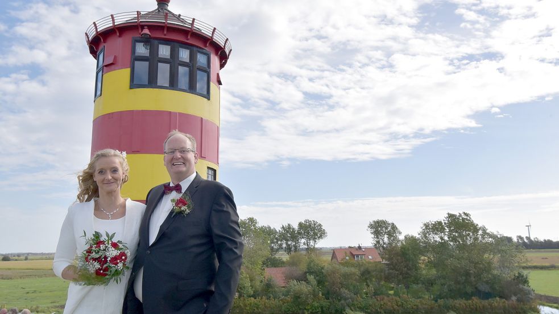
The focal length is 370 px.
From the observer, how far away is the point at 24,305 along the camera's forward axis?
1568 cm

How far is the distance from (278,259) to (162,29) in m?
36.7

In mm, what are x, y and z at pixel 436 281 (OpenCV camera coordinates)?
(12993, 10357, 30266)

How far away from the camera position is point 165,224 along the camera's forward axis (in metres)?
2.88

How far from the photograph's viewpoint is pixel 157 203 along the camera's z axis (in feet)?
10.2

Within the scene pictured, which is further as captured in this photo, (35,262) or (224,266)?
(35,262)

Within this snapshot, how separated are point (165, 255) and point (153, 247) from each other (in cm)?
14

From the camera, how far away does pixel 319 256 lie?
120ft

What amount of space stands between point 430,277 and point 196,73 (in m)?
28.7

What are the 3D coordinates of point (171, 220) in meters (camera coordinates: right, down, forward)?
(-0.85, 0.50, 2.89)

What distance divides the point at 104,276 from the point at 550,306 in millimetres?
40763

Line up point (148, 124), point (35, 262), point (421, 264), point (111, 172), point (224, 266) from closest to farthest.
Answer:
1. point (224, 266)
2. point (111, 172)
3. point (148, 124)
4. point (35, 262)
5. point (421, 264)

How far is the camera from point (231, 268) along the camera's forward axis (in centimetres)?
262

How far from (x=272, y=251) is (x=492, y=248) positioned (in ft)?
100

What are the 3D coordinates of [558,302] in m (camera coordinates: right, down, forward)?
(25.63, 13.44, 33.62)

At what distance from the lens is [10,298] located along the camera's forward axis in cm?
1727

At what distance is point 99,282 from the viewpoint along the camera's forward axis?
2988 millimetres

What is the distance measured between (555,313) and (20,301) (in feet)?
121

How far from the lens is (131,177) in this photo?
8953mm

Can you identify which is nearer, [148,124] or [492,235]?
[148,124]

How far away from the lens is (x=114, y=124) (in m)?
9.22

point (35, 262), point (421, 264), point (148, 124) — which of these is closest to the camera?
point (148, 124)

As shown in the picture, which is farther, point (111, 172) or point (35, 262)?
point (35, 262)
